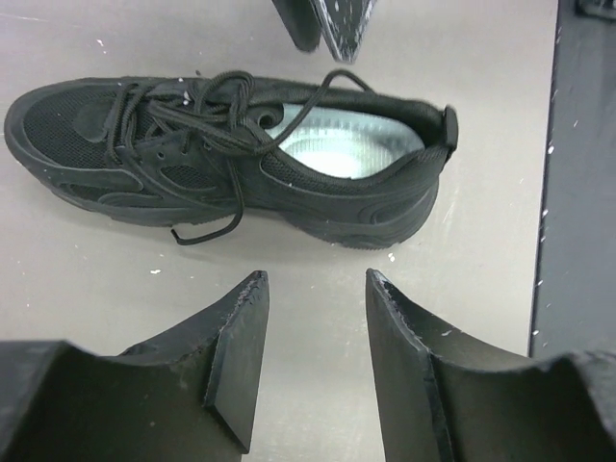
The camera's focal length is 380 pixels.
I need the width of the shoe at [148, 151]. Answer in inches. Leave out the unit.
3.6
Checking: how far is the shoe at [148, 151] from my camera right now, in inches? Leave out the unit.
7.8
